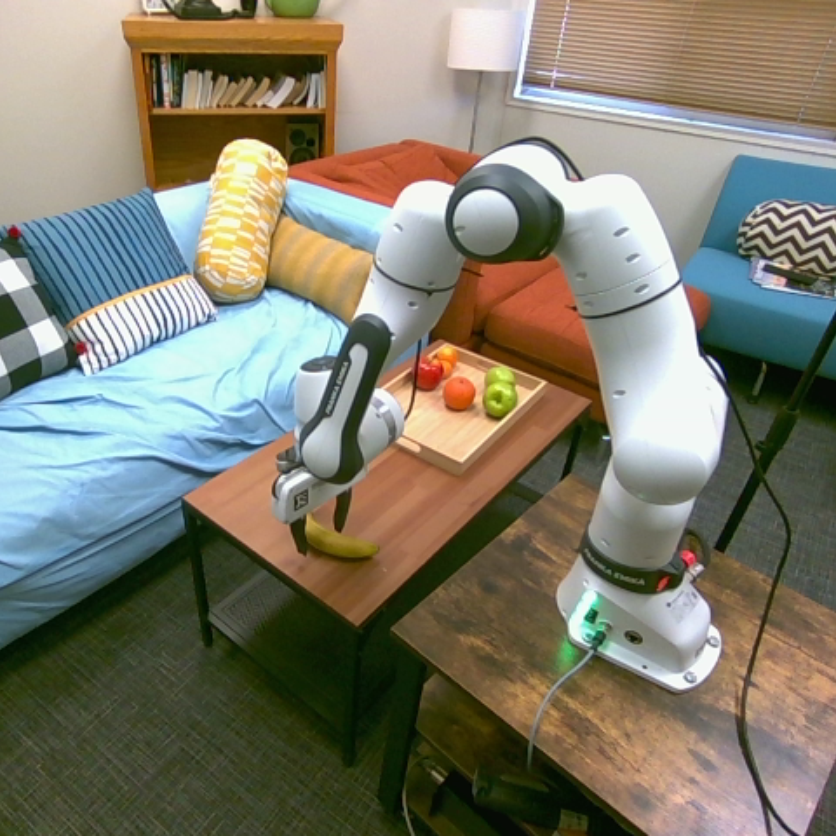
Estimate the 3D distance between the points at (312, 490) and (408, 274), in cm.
41.8
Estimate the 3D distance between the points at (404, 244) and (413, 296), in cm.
6.6
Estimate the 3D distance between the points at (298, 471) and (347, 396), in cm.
23.0
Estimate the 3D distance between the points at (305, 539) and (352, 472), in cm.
25.8
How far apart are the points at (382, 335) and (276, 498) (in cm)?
35.7
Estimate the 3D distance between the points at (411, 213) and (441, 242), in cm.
5.0
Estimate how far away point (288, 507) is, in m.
1.09
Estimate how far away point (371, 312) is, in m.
0.88
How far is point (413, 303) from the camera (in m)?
0.87
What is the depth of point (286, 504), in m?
1.09
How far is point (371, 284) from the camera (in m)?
0.89
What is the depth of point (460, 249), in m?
0.84
